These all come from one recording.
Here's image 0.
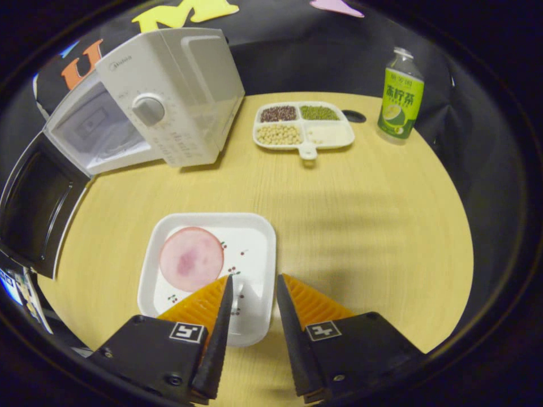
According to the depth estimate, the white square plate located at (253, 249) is 0.17m from the camera.
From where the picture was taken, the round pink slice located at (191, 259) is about 0.17m away.
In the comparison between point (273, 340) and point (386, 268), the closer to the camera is point (273, 340).
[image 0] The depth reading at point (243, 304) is 0.14m.
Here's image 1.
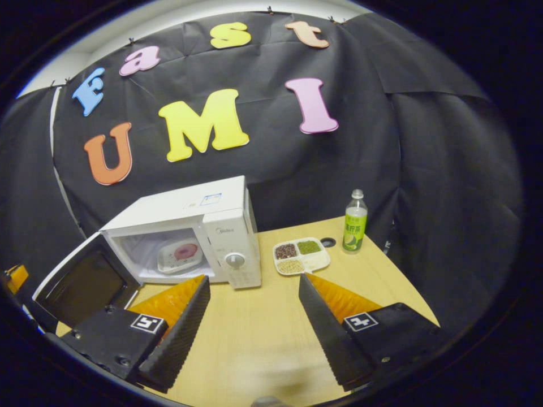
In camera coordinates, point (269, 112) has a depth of 0.65m.
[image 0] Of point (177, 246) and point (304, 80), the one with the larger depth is point (304, 80).
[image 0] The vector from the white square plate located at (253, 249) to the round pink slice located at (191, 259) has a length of 0.07m.
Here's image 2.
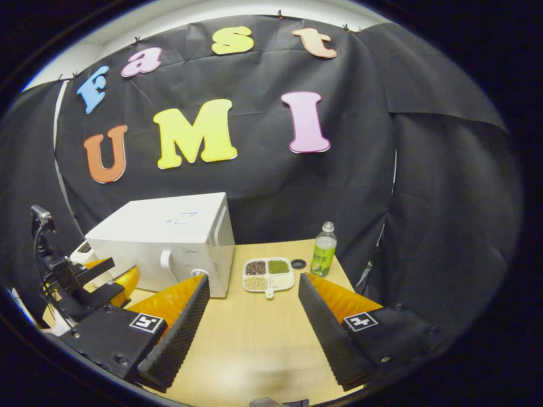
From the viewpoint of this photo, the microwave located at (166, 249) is 0.34m away.
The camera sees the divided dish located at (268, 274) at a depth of 0.53m.
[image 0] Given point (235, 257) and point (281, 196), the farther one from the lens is point (281, 196).
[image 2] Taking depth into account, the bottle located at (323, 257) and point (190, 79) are 0.92m apart.
